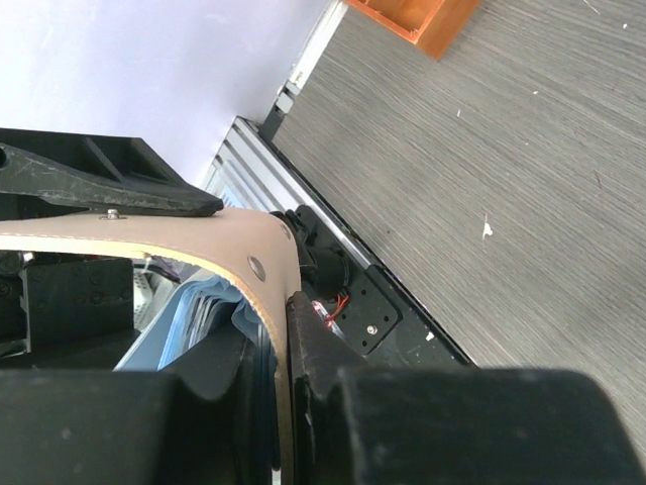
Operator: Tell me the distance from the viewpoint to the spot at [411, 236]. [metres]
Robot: About 0.474 meters from the camera.
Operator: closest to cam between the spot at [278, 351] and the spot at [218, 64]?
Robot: The spot at [278, 351] is the nearer one.
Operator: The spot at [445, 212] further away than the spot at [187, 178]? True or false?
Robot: false
